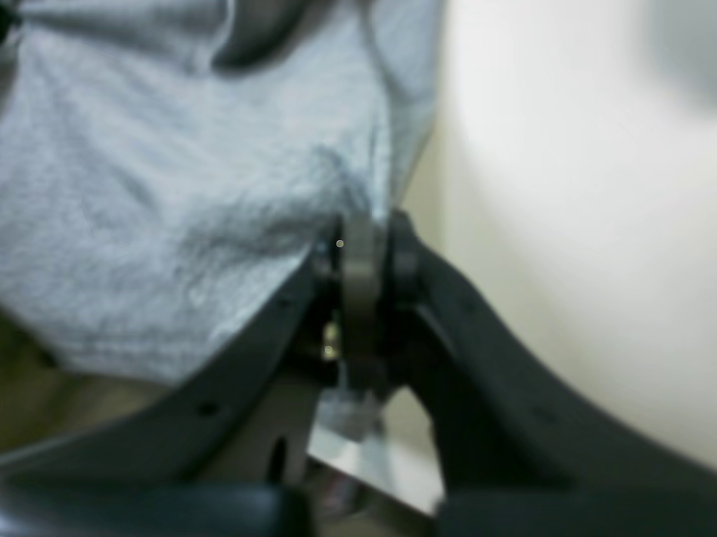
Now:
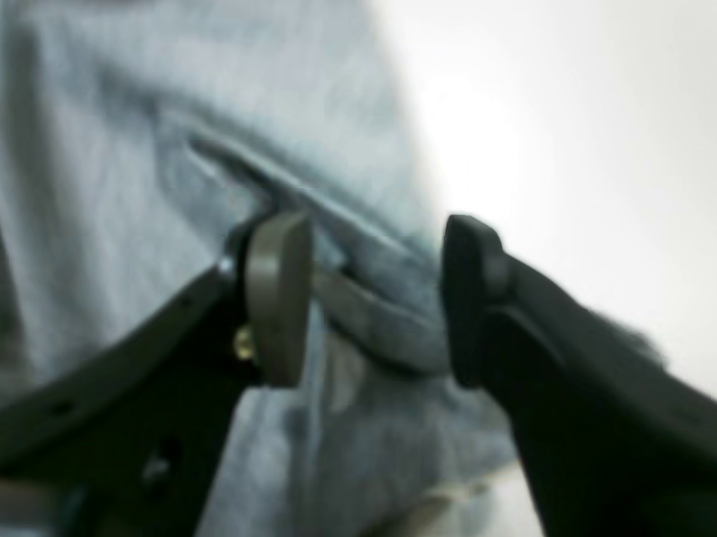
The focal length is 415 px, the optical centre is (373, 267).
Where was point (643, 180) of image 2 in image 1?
out of view
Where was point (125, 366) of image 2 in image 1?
on the gripper
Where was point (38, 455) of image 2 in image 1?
on the gripper
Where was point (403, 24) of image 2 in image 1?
out of view
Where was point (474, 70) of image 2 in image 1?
out of view
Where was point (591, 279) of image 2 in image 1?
out of view
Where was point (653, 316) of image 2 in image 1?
out of view
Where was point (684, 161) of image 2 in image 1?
out of view
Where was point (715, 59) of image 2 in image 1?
out of view
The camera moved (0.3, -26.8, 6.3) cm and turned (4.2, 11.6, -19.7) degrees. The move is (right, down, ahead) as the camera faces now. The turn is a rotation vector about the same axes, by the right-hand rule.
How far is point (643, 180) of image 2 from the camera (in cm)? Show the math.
Same point in image 1: out of view, so can't triangulate
Estimated depth ≈ 14.9 cm
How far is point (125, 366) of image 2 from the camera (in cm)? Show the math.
Same point in image 1: it moves with the camera, so can't triangulate
Estimated depth ≈ 6.3 cm
